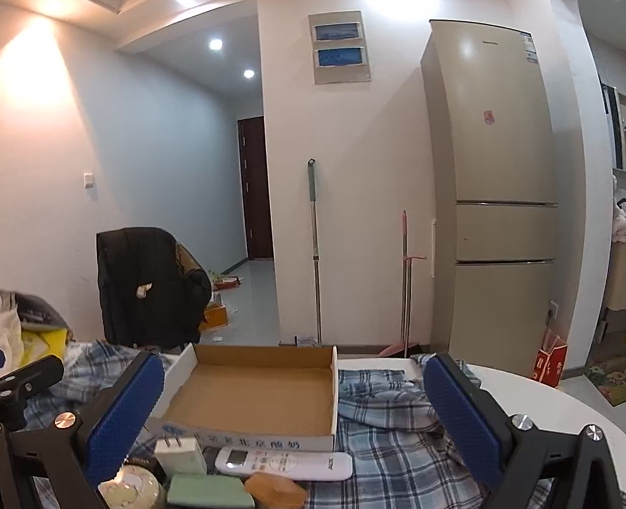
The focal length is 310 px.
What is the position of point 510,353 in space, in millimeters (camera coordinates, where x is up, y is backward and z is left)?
(-465, -1215, -961)

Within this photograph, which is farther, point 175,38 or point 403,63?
point 175,38

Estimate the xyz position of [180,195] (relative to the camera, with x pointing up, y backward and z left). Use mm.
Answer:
(616, -2913, 1342)

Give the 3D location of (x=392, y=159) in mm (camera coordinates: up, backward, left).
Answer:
(519, -1599, -436)

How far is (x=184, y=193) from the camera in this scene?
2976 mm

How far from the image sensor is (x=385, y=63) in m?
1.489

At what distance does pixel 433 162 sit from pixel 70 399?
5.749ft

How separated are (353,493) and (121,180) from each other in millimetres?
2514

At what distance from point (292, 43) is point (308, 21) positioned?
188 mm

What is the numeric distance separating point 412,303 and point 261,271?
2.598 meters

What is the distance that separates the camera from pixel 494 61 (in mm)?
956

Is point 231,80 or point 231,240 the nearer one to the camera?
point 231,80

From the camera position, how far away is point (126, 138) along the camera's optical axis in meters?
2.063

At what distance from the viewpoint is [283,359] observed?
1.520ft

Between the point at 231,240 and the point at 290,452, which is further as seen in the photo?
the point at 231,240

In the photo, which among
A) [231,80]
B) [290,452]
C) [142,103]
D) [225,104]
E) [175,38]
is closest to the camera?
[290,452]

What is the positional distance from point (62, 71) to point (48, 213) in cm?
99.8

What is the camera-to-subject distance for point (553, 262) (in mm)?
1089

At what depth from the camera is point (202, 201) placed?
11.075ft

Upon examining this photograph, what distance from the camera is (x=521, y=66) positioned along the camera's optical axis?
3.041ft

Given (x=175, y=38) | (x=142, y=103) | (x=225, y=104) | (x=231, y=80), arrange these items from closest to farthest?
(x=175, y=38)
(x=142, y=103)
(x=231, y=80)
(x=225, y=104)

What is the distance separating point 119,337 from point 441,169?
6.220ft

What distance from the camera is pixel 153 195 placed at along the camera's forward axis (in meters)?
2.475
